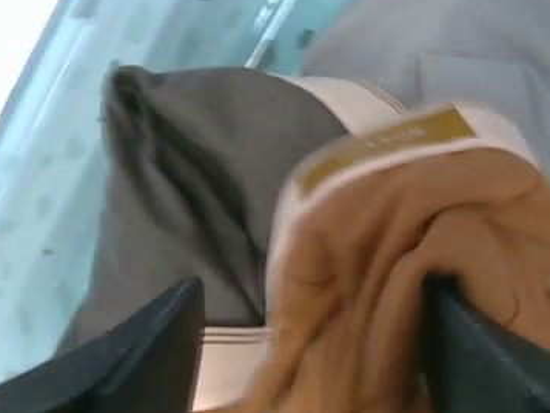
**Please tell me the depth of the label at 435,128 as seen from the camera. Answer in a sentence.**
It's 14.9 centimetres away.

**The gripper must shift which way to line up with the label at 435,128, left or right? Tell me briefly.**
The label at 435,128? right.

